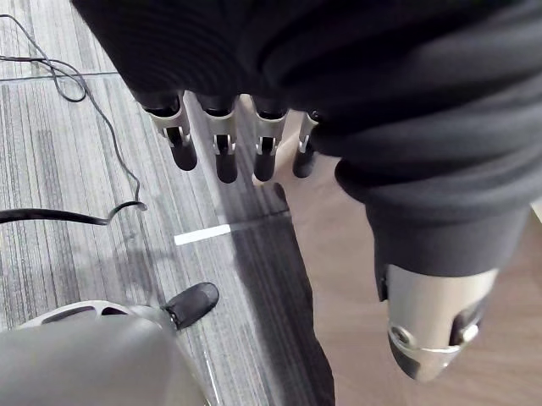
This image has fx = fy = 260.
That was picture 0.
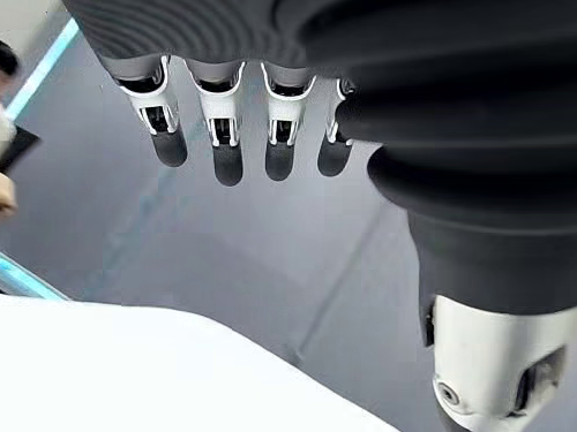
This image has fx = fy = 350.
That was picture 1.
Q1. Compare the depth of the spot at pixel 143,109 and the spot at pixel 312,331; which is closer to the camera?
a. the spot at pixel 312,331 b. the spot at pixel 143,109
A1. b

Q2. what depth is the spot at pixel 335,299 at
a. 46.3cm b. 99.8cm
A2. b

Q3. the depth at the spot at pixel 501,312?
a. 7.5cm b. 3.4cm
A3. a

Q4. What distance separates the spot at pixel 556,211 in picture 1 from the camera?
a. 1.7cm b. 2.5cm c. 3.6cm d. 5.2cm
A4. d

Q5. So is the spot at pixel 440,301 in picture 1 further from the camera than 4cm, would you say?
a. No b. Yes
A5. b

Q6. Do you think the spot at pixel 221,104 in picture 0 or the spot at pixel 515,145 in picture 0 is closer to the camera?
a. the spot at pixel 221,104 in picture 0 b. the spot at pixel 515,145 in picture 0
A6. b

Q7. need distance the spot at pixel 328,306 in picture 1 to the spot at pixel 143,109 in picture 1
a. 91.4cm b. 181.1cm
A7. a

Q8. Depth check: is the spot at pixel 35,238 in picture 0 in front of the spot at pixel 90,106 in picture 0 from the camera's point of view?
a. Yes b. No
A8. a

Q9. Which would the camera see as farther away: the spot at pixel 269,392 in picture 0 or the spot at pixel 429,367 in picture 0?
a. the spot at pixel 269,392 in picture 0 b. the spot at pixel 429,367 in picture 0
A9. a

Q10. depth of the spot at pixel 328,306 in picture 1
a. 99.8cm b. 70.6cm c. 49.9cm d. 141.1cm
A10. a

